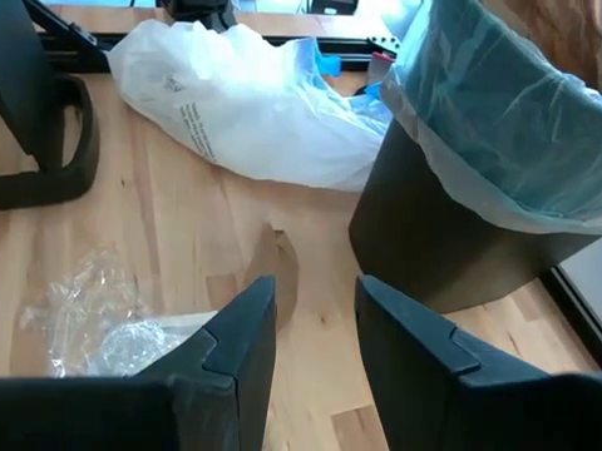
[request] Is the bag at x=236, y=94 less than 20 centimetres away from the gripper tips or not?
[reply] No
